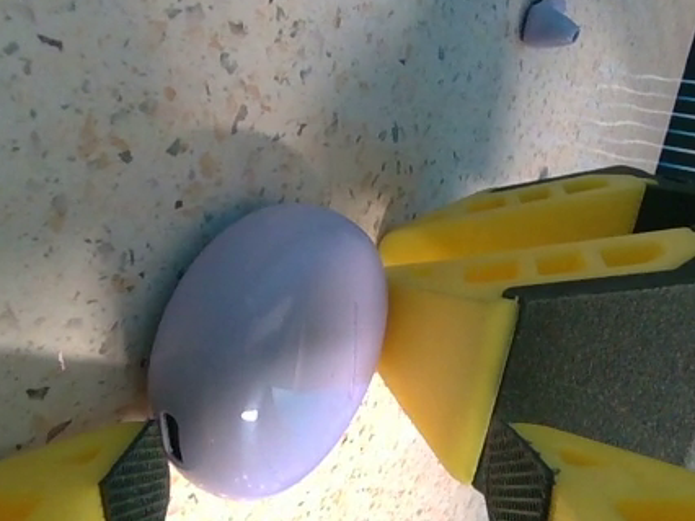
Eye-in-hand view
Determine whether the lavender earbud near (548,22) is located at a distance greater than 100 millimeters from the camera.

yes

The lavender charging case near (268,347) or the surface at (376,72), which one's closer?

lavender charging case near (268,347)

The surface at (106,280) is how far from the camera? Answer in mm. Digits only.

86

